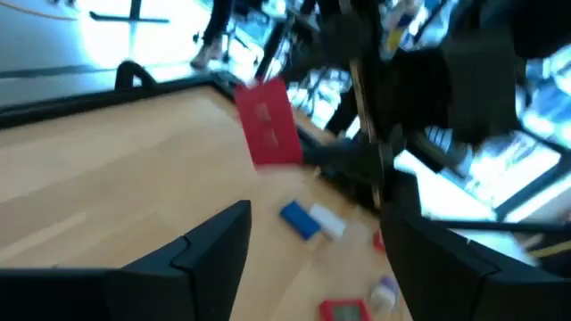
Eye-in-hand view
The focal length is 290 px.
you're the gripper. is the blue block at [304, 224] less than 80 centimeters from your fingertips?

Yep.

